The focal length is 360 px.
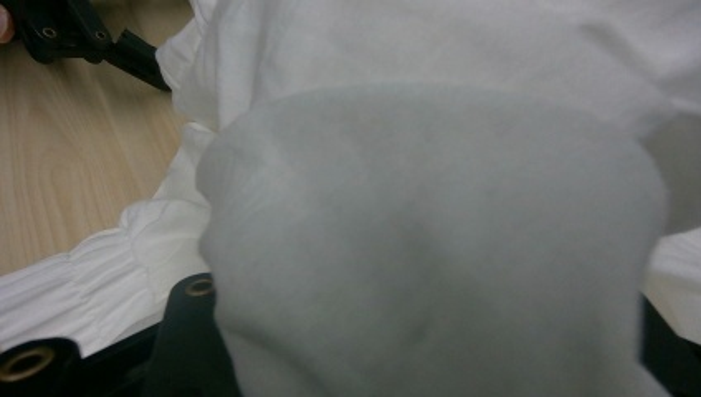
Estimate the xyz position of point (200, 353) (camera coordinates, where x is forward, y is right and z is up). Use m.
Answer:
(0.056, -0.023, -0.024)

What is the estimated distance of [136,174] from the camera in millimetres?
202

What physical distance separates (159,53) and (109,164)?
0.069 metres

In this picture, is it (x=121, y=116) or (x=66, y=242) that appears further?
(x=121, y=116)

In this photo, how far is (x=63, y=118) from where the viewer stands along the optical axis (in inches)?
8.56

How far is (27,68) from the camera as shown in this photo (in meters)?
0.234

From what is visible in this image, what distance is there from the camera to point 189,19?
0.867ft

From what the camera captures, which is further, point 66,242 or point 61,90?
point 61,90

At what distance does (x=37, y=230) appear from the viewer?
184mm

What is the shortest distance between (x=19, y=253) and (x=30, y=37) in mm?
106

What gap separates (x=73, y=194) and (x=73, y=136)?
0.134ft

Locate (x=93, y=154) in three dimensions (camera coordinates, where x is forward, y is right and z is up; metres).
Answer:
(0.206, -0.148, 0.025)

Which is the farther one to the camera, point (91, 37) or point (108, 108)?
point (108, 108)

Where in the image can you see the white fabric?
[430,248]

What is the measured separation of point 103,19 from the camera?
254mm

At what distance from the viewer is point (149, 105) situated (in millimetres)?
224

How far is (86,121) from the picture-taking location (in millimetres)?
217

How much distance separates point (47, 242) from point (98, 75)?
0.116 meters
